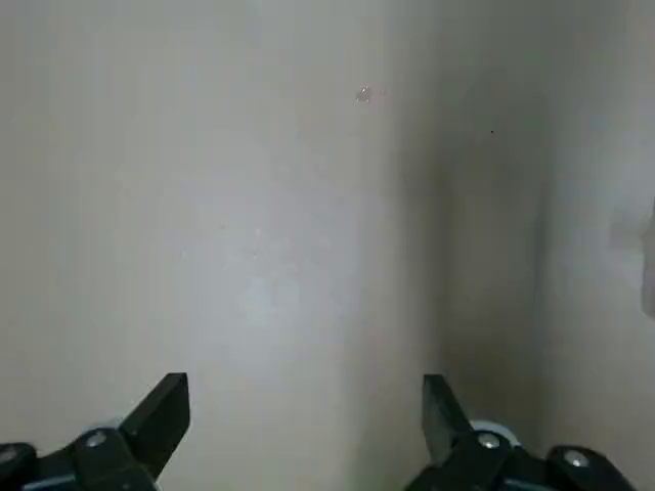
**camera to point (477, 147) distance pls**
53.8cm

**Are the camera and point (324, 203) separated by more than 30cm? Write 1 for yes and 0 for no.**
1

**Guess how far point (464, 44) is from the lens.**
51.3cm

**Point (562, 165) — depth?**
53.7cm

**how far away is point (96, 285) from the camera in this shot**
60.3cm

